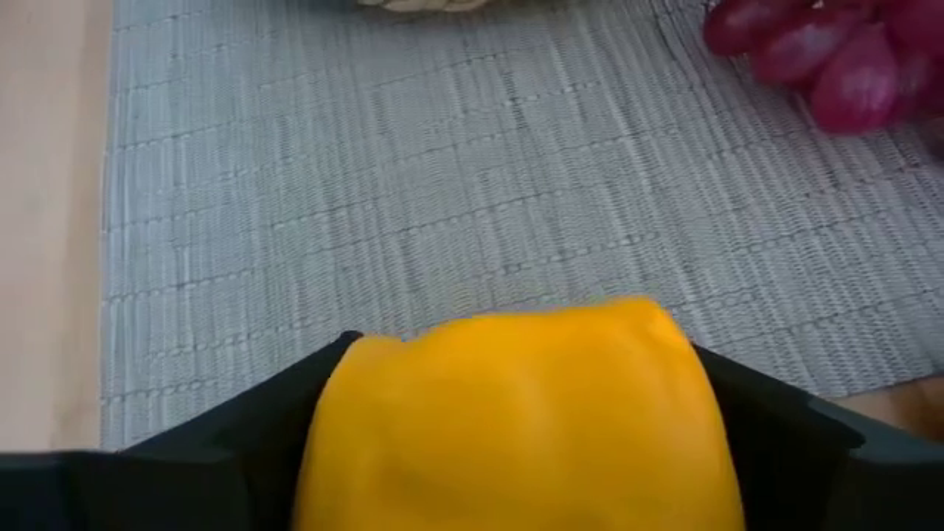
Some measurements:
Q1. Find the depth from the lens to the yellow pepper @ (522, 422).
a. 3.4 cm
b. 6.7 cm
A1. b. 6.7 cm

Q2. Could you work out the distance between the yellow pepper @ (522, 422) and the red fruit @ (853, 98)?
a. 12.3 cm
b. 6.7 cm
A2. a. 12.3 cm

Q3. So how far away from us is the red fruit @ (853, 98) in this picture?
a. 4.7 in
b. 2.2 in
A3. a. 4.7 in

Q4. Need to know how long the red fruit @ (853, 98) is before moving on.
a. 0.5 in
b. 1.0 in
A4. b. 1.0 in

